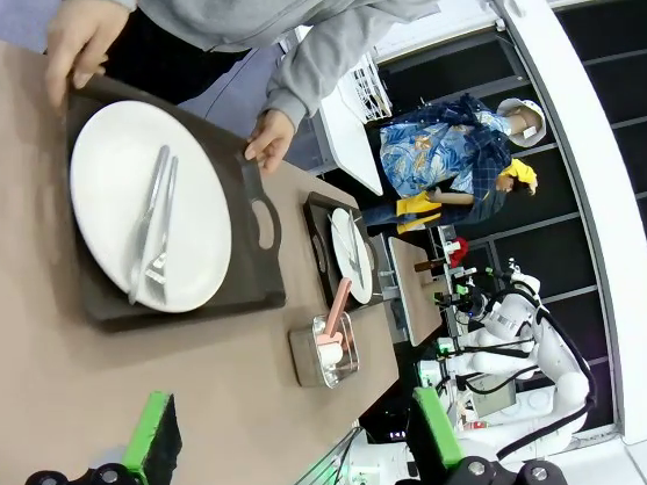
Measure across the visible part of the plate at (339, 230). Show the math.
Actual size ~ 25.3 cm
Opposite edges: (339, 209), (365, 303)
Apparent size = sqrt((365 - 339)**2 + (303 - 209)**2) = 98 px
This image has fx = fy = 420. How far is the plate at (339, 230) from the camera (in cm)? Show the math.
Depth = focal length * actual size / apparent size = 420 * 25.3 / 98 = 108.4 cm
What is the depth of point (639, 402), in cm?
337.5
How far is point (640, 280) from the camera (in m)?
3.425
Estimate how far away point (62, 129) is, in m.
0.393
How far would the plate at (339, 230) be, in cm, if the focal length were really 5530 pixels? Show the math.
Depth = focal length * actual size / apparent size = 5530 * 25.3 / 98 = 1427.6 cm
